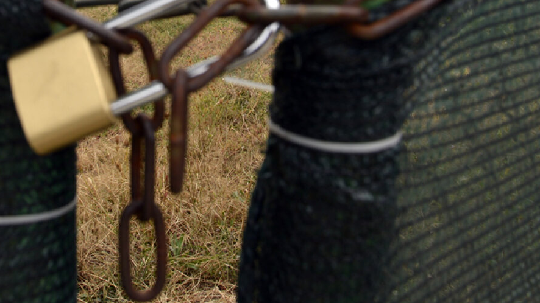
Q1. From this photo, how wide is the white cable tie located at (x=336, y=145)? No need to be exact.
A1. 4 mm

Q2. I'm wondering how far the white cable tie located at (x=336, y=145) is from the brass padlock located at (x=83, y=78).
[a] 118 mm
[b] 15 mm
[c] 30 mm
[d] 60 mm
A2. a

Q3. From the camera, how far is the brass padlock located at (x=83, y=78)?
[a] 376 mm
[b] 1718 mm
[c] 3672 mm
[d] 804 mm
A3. a

